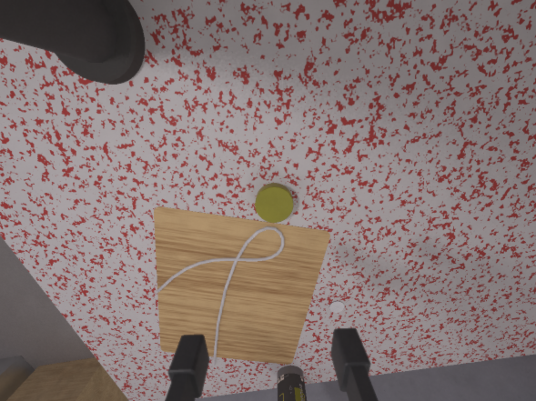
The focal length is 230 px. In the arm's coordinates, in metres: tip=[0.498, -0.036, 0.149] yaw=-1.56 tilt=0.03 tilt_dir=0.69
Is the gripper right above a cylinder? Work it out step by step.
Cylinder: at (274, 203)
Where the gripper would land: (270, 205)
Gap right in the picture ≈ 0.005 m
Gap up in the picture ≈ 0.003 m
Picture right, in the arm's axes = (cos(yaw), sin(yaw)) = (cos(-1.56), sin(-1.56)) = (0.011, -1.000)
Picture up, in the arm's axes = (-sin(yaw), cos(yaw)) = (1.000, 0.011)
Move = gap right × picture right + gap up × picture up = 0.005 × (0.011, -1.000) + 0.003 × (1.000, 0.011) = (0.003, -0.005) m
Goal = tip + move = (0.498, -0.036) + (0.003, -0.005) = (0.501, -0.041) m
Length of the move = √(0.003² + (-0.005)²) = 0.006 m
Lined up (within 0.02 m)? 0.006 < 0.02, so yes
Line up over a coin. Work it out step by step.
Coin: at (337, 306)
Where the gripper would land: (270, 205)
Gap right in the picture ≈ 0.106 m
Gap up in the picture ≈ -0.195 m
Picture right, in the arm's axes = (cos(yaw), sin(yaw)) = (cos(-1.56), sin(-1.56)) = (0.011, -1.000)
Picture up, in the arm's axes = (-sin(yaw), cos(yaw)) = (1.000, 0.011)
Move = gap right × picture right + gap up × picture up = 0.106 × (0.011, -1.000) + (-0.195) × (1.000, 0.011) = (-0.194, -0.108) m
Goal = tip + move = (0.498, -0.036) + (-0.194, -0.108) = (0.304, -0.144) m
Length of the move = √((-0.194)² + (-0.108)²) = 0.222 m
Lined up already (within 0.02 m)? 0.222 ≥ 0.02, so no
